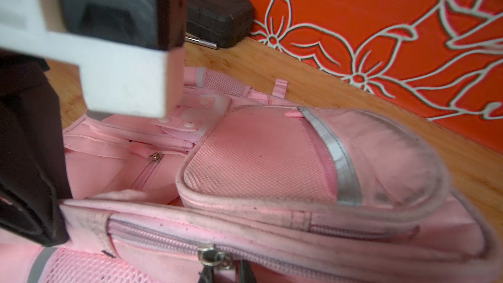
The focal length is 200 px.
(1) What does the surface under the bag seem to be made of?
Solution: Wood, or something wood-look
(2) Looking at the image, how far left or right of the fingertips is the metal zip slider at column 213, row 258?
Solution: It's 0.2 in left.
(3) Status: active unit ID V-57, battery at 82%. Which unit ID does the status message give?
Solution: V-57
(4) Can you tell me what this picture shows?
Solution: A pink bag with zips and a grey strip lies on a wood-look surface beside a red-orange panel with white-outlined flowers, with parts of a white and black gripper in the foreground.
